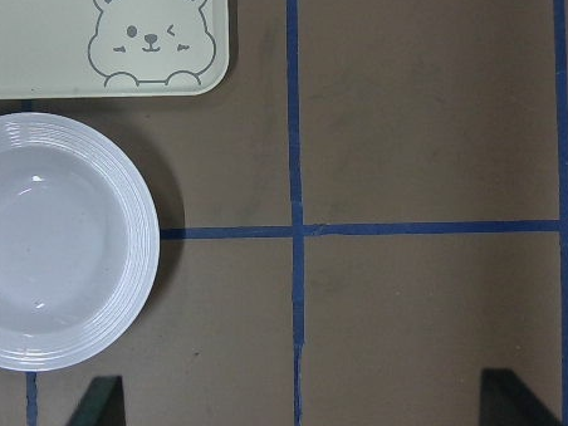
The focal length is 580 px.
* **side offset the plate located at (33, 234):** left: 214 millimetres
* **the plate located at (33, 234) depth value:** 525 millimetres
